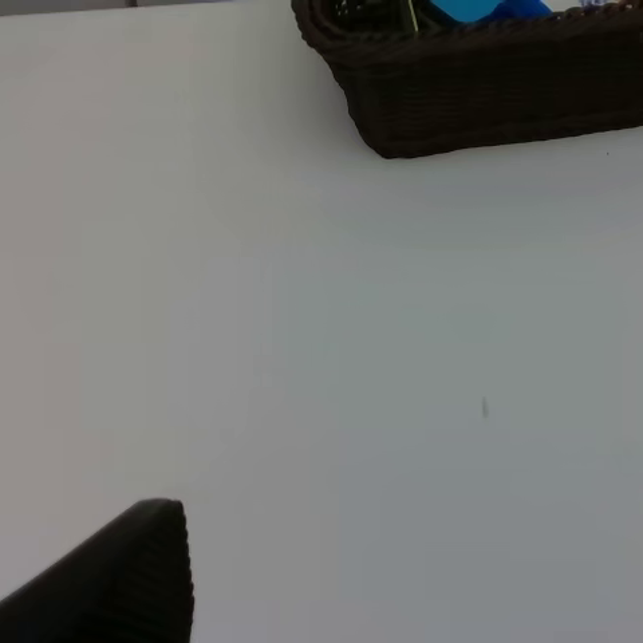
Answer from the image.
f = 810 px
What vertical correction in the tool frame aligns the tool tip with the dark basket at x=532, y=81, in m? Digits only. Use signs: + is down. -0.020
what's the forward distance to the dark basket at x=532, y=81 from the fingertips along the gripper's axis
Give it in m. Digits only. 0.405
need to line the fingers up with the dark basket at x=532, y=81, which way, left or right? right
